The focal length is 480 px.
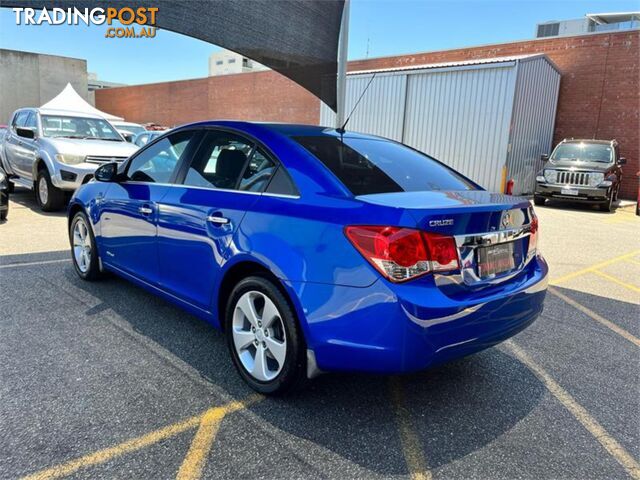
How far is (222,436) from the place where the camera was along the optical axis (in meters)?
2.42

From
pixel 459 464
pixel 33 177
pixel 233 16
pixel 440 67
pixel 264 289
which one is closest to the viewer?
pixel 459 464

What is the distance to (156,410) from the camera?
8.63 feet

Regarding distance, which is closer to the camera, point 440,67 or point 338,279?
point 338,279

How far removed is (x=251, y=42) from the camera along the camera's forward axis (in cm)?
661

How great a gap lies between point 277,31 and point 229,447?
6.04 metres

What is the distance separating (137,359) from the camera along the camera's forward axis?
10.5 ft

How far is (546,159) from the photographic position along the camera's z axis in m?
13.4

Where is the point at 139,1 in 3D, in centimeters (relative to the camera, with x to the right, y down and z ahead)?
(-199, -264, 534)

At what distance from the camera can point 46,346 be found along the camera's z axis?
3367mm

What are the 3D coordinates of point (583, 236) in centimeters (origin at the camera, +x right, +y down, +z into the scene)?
(486, -6, 891)

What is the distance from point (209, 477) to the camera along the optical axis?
2.12 metres

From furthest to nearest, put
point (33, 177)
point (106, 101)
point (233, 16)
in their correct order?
point (106, 101), point (33, 177), point (233, 16)

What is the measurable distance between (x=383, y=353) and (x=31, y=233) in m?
6.64

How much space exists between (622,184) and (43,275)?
686 inches

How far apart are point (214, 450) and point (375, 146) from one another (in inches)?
88.1

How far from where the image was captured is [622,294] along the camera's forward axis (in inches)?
208

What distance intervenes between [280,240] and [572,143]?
537 inches

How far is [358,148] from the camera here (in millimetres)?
3270

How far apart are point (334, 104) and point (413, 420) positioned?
649 centimetres

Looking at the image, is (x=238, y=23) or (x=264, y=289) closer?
(x=264, y=289)

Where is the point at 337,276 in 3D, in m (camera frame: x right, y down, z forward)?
(0.09, 0.18, 2.36)

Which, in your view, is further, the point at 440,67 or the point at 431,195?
the point at 440,67
